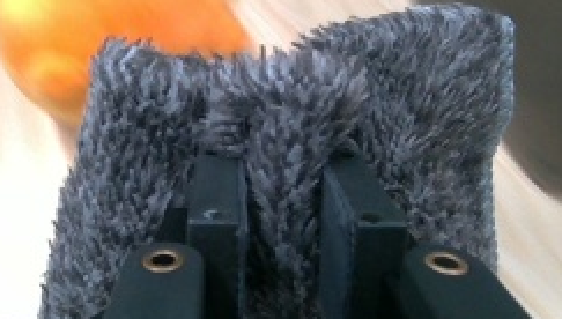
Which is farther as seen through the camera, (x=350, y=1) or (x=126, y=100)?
(x=350, y=1)

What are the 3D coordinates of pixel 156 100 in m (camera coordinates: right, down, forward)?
(-0.022, -0.010, 0.084)

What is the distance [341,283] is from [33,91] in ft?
0.64

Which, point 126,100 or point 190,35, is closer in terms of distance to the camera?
point 126,100

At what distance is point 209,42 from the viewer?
9.52 inches

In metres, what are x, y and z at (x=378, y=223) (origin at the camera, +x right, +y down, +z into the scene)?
(0.014, 0.009, 0.075)

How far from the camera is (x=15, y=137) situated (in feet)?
0.92

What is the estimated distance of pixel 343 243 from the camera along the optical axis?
3.09 inches

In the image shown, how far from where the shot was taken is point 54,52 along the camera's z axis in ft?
0.70

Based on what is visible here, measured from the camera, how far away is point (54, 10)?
21.2 centimetres

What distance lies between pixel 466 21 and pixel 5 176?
25.1 cm

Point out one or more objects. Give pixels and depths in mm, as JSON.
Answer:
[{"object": "cloth", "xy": [415, 75], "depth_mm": 103}]

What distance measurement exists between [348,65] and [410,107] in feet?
0.06

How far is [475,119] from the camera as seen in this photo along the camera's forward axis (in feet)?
0.38

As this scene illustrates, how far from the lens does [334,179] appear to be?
0.09m

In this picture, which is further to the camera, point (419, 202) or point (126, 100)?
point (419, 202)

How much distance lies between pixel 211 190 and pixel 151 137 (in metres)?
0.02

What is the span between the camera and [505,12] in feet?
0.88
